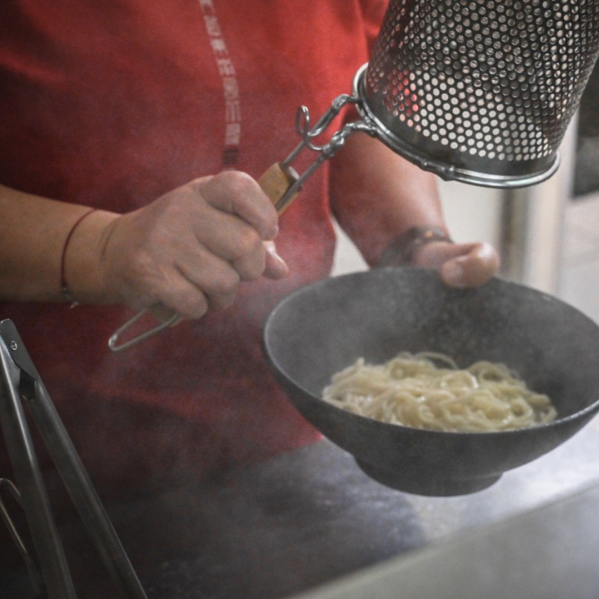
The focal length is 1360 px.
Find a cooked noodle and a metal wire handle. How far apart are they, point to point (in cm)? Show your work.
Cooked noodle: at (440, 395), depth ~ 91.7 cm
Metal wire handle: at (275, 198), depth ~ 75.1 cm
Gap across the image ~ 15.1 cm
Depth gap = 91.7 - 75.1 = 16.6 cm
Distance = sqrt(gap across the image**2 + depth gap**2) = sqrt(15.1**2 + 16.6**2) = 22.4 cm
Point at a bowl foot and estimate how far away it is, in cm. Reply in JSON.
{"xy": [427, 481], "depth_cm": 80.7}
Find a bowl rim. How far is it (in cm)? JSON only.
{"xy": [445, 433], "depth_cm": 74.3}
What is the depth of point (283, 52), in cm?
92.9
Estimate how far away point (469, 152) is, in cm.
72.2
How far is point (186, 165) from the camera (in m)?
0.923
